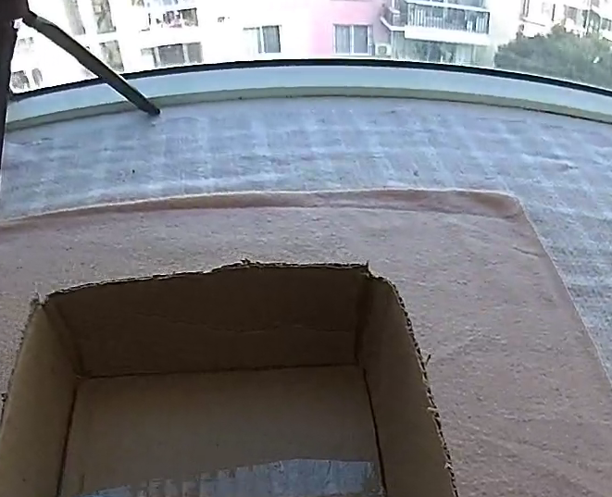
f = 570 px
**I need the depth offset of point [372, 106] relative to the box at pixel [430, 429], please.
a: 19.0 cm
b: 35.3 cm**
b

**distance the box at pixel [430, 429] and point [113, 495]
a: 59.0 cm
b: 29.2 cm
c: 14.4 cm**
c

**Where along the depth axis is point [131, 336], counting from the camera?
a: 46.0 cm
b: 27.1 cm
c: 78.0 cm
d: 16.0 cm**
b

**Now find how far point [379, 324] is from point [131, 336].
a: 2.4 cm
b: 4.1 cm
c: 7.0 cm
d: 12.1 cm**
d

